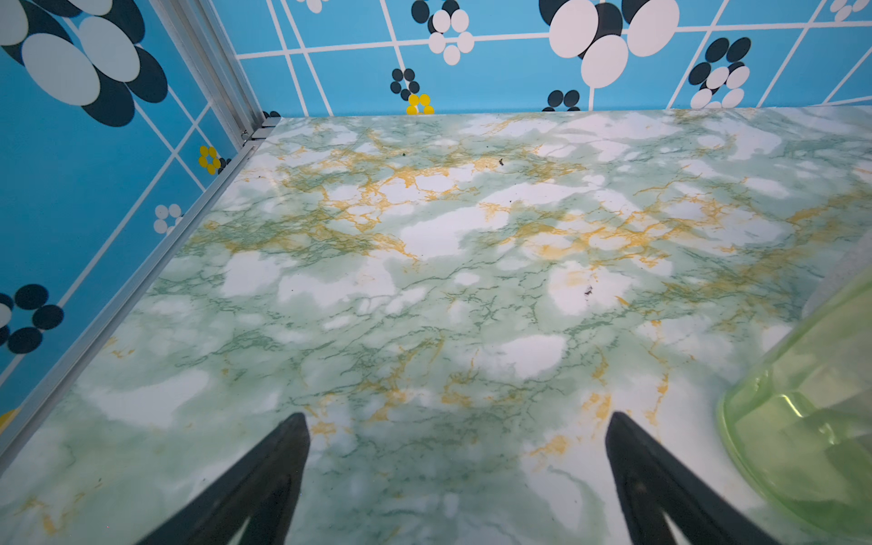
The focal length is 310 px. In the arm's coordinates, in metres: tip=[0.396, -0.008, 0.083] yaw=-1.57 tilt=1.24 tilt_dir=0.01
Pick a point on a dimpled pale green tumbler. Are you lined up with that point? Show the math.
Dimpled pale green tumbler: at (795, 417)
Spot straight below the gripper: (454, 479)
Gap right in the picture ≈ 0.141 m
Gap up in the picture ≈ 0.012 m
Picture right, in the arm's axes = (cos(yaw), sin(yaw)) = (cos(-1.57), sin(-1.57)) = (0.001, -1.000)
Picture up, in the arm's axes = (-sin(yaw), cos(yaw)) = (1.000, 0.001)
Move = gap right × picture right + gap up × picture up = 0.141 × (0.001, -1.000) + 0.012 × (1.000, 0.001) = (0.012, -0.141) m
New position = tip + move = (0.396, -0.008) + (0.012, -0.141) = (0.408, -0.149) m
Length of the move = √(0.012² + (-0.141)²) = 0.142 m
Lined up (within 0.02 m)? 0.142 ≥ 0.02, so no
